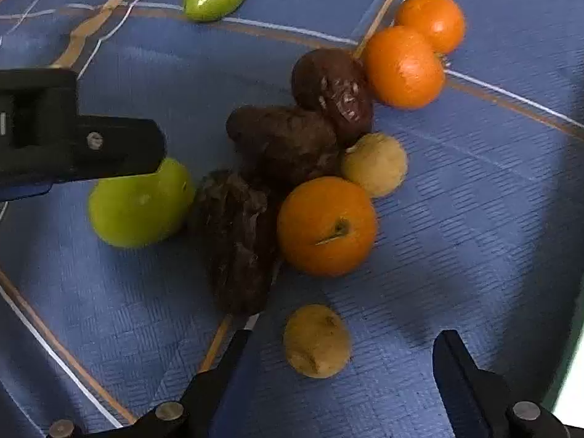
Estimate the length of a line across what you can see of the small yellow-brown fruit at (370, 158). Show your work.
True span: about 2.2 cm
Opposite edges: (353, 146), (402, 181)
Span in the image = sqrt((402 - 353)^2 + (181 - 146)^2) = 60 px
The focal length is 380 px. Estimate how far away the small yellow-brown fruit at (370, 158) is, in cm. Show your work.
Depth = focal length * true span / span in the image = 380 * 2.2 / 60 = 13.9 cm
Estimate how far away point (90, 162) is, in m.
0.082
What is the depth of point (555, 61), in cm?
16.7
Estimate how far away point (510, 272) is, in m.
0.138
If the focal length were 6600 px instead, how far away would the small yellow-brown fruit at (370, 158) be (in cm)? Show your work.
Depth = focal length * true span / span in the image = 6600 * 2.2 / 60 = 242.0 cm
